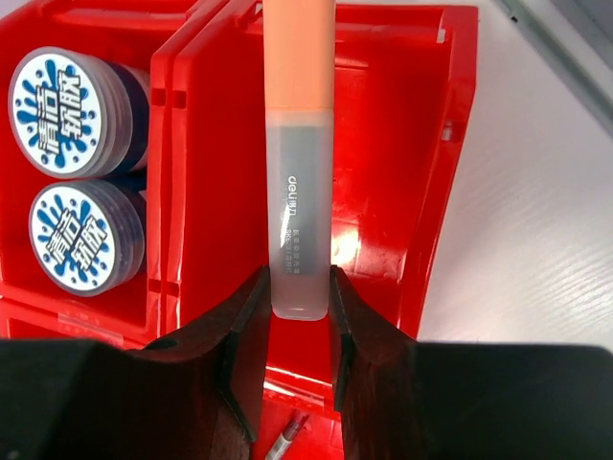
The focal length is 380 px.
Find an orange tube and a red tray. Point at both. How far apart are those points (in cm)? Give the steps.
Orange tube: pixel (298, 115), depth ≈ 12.5 cm
Red tray: pixel (406, 135), depth ≈ 20.6 cm
Offset in the image plane ≈ 5.7 cm
Depth offset = 20.6 - 12.5 = 8.1 cm
Distance = sqrt(offset in the image plane^2 + depth offset^2) = sqrt(5.7^2 + 8.1^2) = 9.9 cm
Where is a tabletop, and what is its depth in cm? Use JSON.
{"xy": [537, 240], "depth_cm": 20.3}
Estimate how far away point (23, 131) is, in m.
0.195
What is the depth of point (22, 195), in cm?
21.5
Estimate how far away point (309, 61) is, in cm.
12.1
